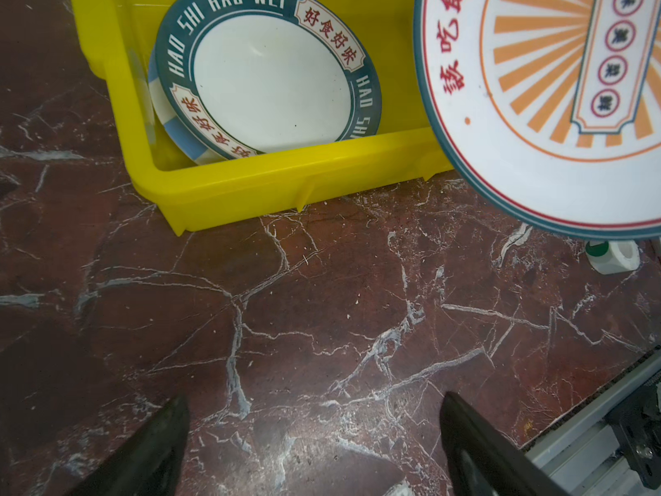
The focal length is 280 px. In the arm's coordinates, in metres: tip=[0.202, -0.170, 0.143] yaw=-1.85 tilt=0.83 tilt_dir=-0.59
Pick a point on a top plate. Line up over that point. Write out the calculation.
Top plate: at (567, 97)
Spot straight below the gripper: (256, 372)
Offset right in the picture ≈ 0.130 m
Offset up in the picture ≈ 0.133 m
Picture right, in the arm's axes = (cos(yaw), sin(yaw)) = (cos(-1.85), sin(-1.85)) = (-0.276, -0.961)
Picture up, in the arm's axes = (-sin(yaw), cos(yaw)) = (0.961, -0.276)
Move = offset right · picture right + offset up · picture up = 0.130 · (-0.276, -0.961) + 0.133 · (0.961, -0.276) = (0.092, -0.162) m
Goal = tip + move = (0.202, -0.170) + (0.092, -0.162) = (0.294, -0.332) m
Length of the move = √(0.092² + (-0.162)²) = 0.186 m
Lined up before the move (within 0.02 m)? 0.186 ≥ 0.02, so no
